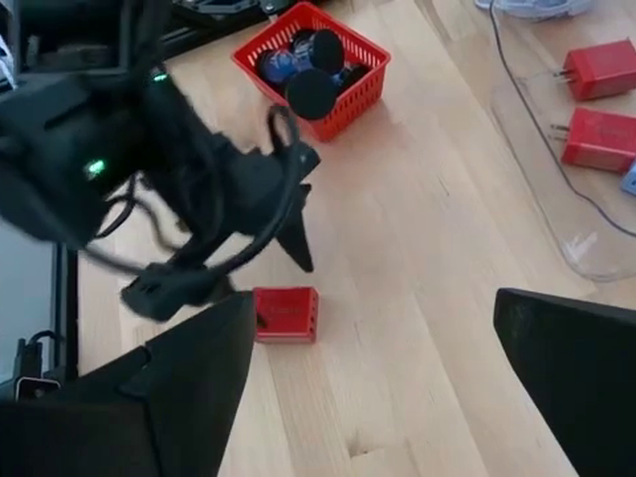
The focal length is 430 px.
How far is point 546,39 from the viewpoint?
458 mm

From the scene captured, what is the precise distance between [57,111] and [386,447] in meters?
0.309

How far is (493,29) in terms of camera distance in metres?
0.483

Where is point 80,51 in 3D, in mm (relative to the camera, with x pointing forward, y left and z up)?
(237, 128, 101)

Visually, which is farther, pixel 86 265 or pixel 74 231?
pixel 86 265

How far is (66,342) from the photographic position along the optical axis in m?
0.437

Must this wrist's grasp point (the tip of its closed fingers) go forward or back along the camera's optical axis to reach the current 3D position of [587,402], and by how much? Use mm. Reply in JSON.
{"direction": "back", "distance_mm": 36}

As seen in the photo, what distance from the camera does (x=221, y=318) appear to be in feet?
0.290

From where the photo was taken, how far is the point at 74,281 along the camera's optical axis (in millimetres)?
477

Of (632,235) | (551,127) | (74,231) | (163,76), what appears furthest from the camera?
(551,127)

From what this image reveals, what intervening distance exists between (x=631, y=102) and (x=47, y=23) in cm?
48.0

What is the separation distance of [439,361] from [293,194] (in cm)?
18.8

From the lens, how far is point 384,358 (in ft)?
1.180

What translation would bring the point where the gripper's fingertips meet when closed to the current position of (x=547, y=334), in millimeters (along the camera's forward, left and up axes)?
(-26, -29, -1)

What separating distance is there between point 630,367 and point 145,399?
71 mm

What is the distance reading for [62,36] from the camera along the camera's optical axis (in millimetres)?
241

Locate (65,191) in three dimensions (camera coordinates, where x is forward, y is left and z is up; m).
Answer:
(0.210, 0.120, 0.022)

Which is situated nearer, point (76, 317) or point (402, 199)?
point (402, 199)

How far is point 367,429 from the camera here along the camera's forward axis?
0.340 meters

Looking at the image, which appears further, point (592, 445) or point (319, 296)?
point (319, 296)

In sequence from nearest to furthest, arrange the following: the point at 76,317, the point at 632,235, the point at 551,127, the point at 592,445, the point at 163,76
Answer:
the point at 592,445 → the point at 163,76 → the point at 632,235 → the point at 551,127 → the point at 76,317

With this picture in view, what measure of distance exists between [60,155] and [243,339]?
16.2 centimetres

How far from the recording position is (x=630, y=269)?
339 mm

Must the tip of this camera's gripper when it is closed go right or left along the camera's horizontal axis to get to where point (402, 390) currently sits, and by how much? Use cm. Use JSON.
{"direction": "right", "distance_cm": 5.2}

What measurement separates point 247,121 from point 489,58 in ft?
0.934

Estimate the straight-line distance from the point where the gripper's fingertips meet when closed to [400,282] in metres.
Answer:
0.282

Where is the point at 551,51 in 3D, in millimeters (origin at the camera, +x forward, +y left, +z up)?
(450, -254, 203)
